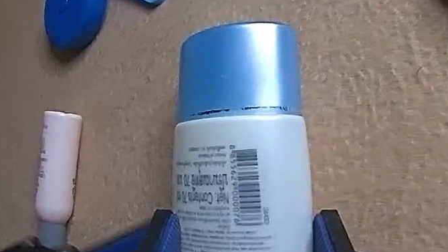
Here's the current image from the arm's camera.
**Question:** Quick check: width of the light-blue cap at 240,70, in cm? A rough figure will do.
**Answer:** 4 centimeters

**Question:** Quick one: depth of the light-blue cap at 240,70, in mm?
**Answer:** 120 millimeters

